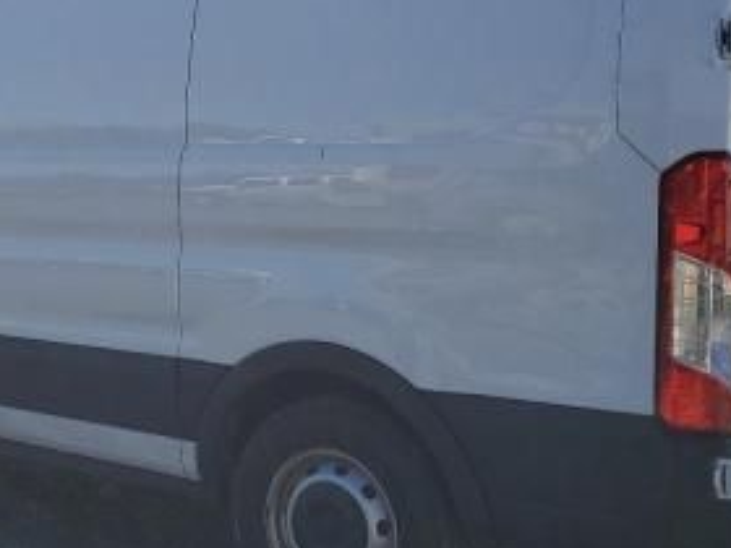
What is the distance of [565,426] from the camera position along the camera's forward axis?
141 inches

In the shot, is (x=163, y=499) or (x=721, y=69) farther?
(x=163, y=499)

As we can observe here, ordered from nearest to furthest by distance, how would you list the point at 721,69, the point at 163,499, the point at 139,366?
the point at 721,69 → the point at 139,366 → the point at 163,499

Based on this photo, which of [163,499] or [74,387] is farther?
[163,499]

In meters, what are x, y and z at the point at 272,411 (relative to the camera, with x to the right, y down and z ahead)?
(-0.29, 0.43, 4.21)

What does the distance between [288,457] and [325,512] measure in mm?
202

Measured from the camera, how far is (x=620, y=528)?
3540mm

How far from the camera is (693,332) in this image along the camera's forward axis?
3.38 metres

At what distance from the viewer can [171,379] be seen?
14.3ft

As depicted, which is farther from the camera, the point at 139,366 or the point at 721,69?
the point at 139,366

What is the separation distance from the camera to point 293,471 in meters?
4.16

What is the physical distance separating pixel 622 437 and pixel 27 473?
3310 millimetres

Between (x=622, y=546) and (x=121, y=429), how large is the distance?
1.83m

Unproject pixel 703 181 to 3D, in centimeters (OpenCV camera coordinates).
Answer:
(82, -22, 334)

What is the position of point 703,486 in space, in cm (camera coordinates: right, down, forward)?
(84, 53, 341)

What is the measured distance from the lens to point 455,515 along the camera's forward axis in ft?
12.7

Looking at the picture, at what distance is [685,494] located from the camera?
3.43m

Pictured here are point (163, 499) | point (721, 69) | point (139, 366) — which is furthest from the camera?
point (163, 499)

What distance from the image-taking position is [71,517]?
5.41 m

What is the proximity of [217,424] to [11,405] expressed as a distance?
1035 millimetres

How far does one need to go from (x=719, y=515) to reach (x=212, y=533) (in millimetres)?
2403

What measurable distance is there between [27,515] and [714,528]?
305cm

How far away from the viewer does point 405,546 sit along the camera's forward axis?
392 centimetres
